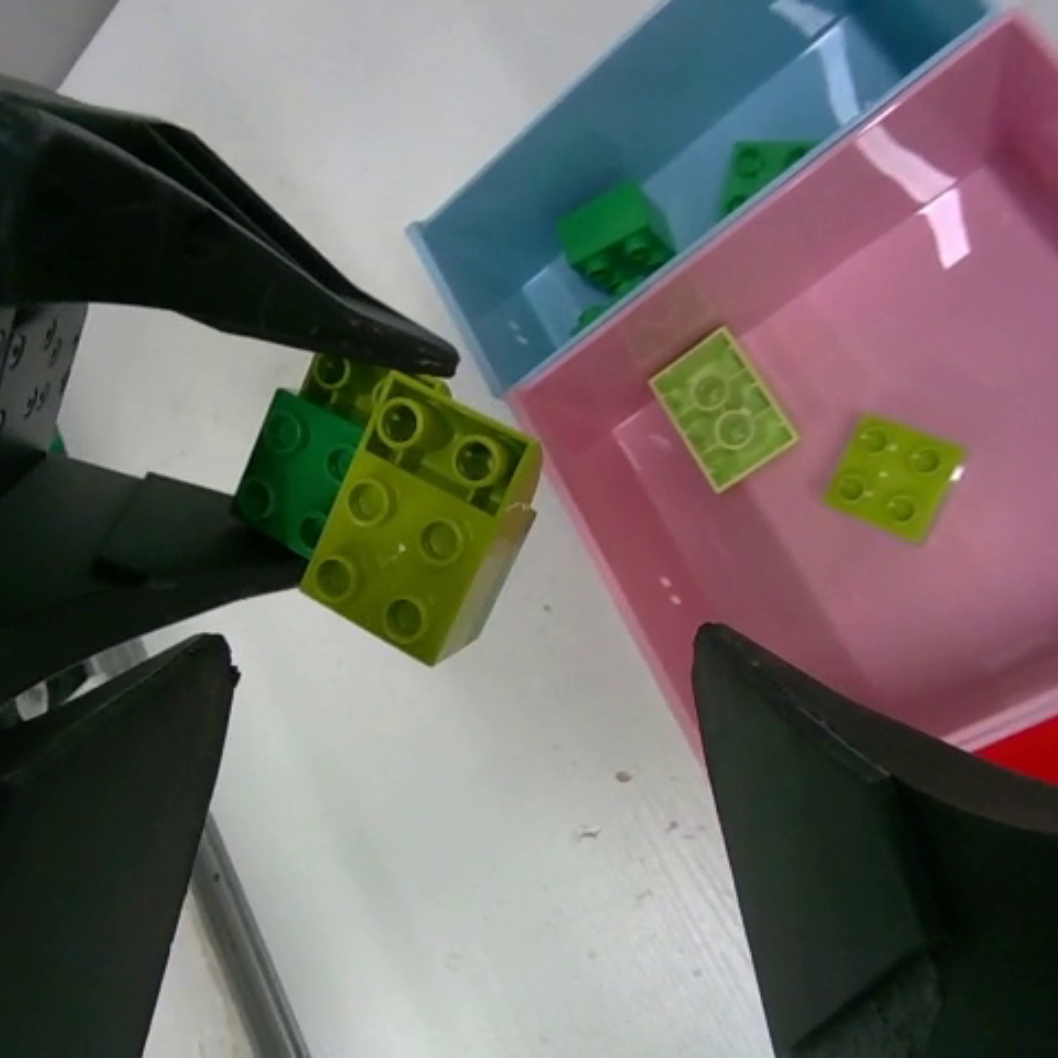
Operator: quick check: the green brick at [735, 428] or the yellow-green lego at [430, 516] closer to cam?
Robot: the yellow-green lego
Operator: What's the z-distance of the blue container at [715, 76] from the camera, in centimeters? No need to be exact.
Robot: roughly 29 centimeters
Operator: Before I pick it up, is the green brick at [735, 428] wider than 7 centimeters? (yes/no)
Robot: no
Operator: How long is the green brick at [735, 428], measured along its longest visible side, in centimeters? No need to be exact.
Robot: roughly 4 centimeters
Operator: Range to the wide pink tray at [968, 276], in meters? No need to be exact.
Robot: roughly 0.27 meters
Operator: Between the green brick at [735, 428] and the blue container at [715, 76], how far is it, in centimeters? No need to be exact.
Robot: roughly 12 centimeters
